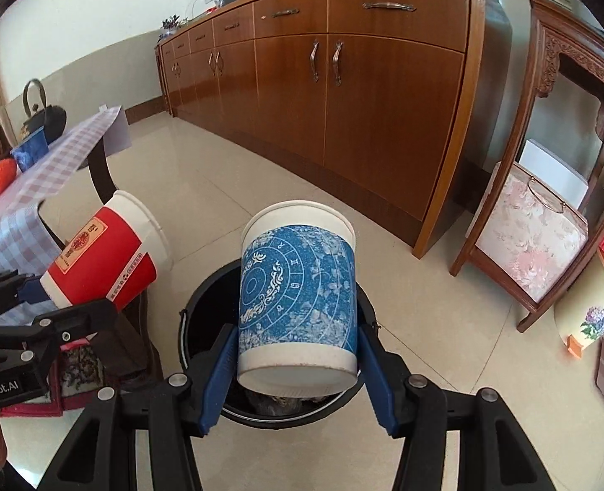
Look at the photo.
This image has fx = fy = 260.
Give me the depth of the black bin @ <210, 310>.
(A) 65.3 cm
(B) 33.9 cm
Answer: (B) 33.9 cm
the depth at the blue cup @ <298, 293>?
(A) 56.5 cm
(B) 17.9 cm
(C) 10.1 cm
(D) 31.8 cm
Answer: (C) 10.1 cm
So how far away from us is the spot at pixel <281, 199> in this picture?
(A) 46.5 cm
(B) 89.1 cm
(C) 170.6 cm
Answer: (B) 89.1 cm
100 cm — is the spot at pixel <423, 188> closer than that to the camera?
(A) Yes
(B) No
Answer: (A) Yes
Tell me: the spot at pixel <435, 308> or the spot at pixel <281, 330>, which is nearer the camera?
(A) the spot at pixel <435, 308>
(B) the spot at pixel <281, 330>
Answer: (B) the spot at pixel <281, 330>
camera to the spot at pixel <395, 182> distance pls
(A) 64.8 cm
(B) 36.9 cm
Answer: (A) 64.8 cm
how far apart the spot at pixel <435, 308> and the black bin @ <210, 310>
(A) 74.4 cm
(B) 52.3 cm
Answer: (B) 52.3 cm
How far off is the spot at pixel <187, 261> from whoever took this picture?
(A) 68.6 cm
(B) 19.3 cm
(C) 36.4 cm
Answer: (A) 68.6 cm
